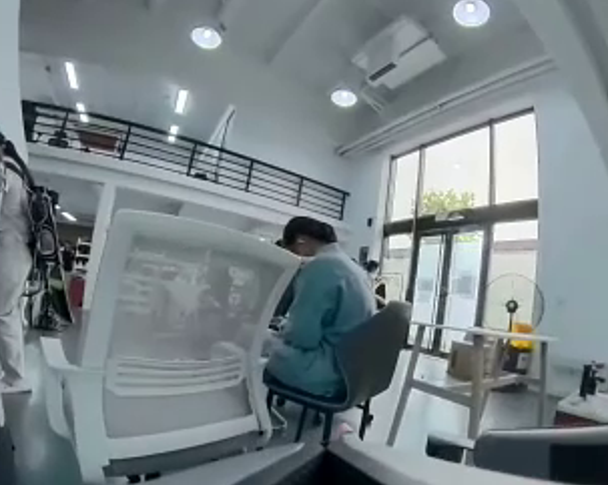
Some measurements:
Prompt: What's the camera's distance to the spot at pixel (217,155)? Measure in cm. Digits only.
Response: 551.2

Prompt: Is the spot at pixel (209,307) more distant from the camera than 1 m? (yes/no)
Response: no

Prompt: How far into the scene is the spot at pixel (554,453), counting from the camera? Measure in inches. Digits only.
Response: 3.2

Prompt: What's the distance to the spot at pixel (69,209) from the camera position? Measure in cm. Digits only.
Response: 485.8

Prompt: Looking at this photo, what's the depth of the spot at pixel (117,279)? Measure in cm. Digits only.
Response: 48.3

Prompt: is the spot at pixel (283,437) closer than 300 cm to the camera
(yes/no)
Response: yes

